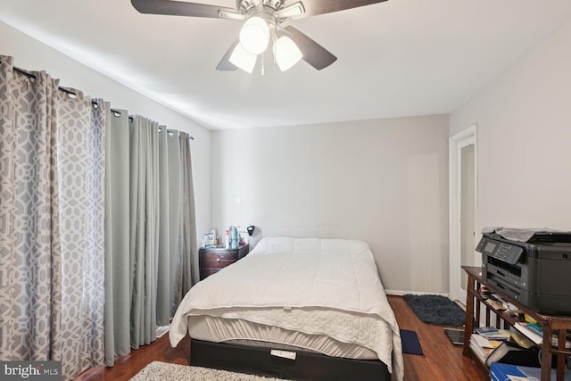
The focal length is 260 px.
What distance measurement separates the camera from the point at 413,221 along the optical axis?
3605 millimetres

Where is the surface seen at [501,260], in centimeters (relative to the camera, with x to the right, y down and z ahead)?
(138, 44, 162)

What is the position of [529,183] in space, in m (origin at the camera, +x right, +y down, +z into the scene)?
(1.86, -0.05, 1.95)

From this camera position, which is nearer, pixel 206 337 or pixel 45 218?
pixel 45 218

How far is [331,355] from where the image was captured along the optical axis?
1.83 m

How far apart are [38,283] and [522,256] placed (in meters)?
3.01

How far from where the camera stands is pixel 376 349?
1.70 m

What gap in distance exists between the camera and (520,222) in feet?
6.72

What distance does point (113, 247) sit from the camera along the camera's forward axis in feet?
7.50

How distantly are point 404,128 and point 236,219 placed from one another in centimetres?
290

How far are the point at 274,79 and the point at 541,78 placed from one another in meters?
2.06

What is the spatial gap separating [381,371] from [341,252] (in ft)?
5.16

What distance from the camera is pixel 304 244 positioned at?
3.61m

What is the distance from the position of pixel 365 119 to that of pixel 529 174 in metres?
2.14

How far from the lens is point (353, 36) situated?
5.79 ft

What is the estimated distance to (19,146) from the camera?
1.66 metres

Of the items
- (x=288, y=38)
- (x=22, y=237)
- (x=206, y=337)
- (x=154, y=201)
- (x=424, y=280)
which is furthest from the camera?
(x=424, y=280)

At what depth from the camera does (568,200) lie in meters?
1.61

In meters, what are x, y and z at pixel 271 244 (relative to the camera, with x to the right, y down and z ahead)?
(-0.20, 0.77, 3.65)

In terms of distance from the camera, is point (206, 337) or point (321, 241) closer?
point (206, 337)

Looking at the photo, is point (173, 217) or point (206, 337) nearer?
point (206, 337)

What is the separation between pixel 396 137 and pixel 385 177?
582 millimetres

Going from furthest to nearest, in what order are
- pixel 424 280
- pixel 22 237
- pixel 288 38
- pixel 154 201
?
pixel 424 280, pixel 154 201, pixel 22 237, pixel 288 38
